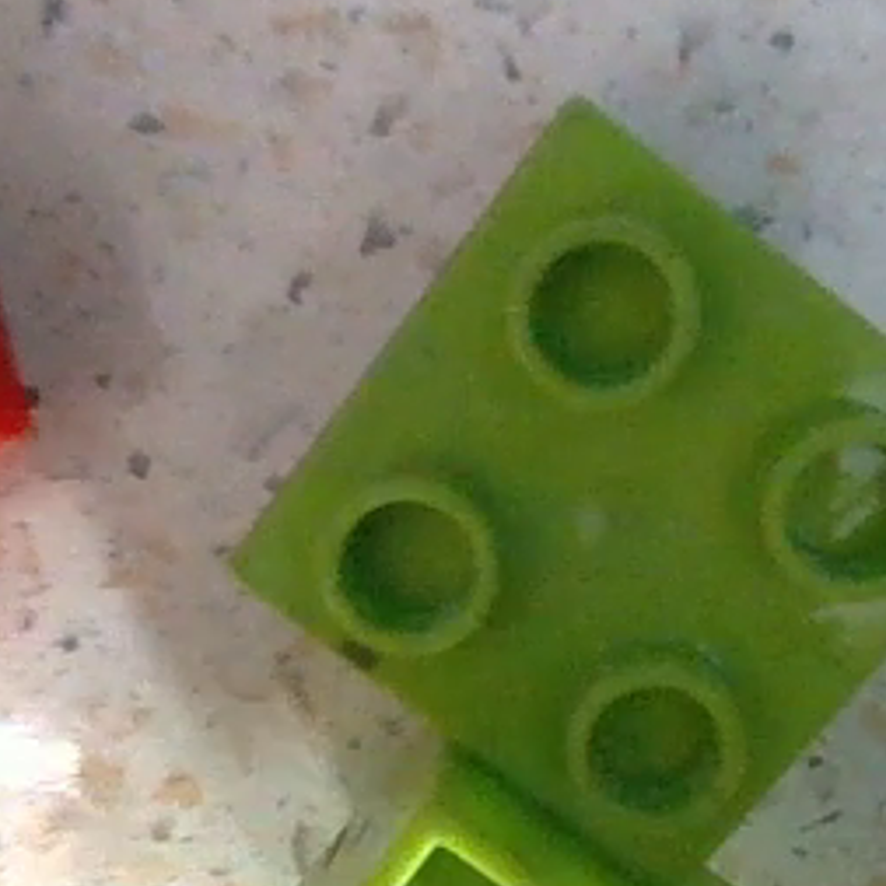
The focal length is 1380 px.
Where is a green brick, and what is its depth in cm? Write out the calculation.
Pixel: (639, 495)
Opposite edges: (453, 740), (810, 281)
Apparent span = √((810 − 453)² + (740 − 281)²) = 581 px
Actual span ≈ 3.1 cm
Distance from the camera = focal length × actual span ÷ apparent span = 1380 × 3.1 ÷ 581 = 7.4 cm
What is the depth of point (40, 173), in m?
0.090
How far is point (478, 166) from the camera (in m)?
0.088
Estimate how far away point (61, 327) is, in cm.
9.2
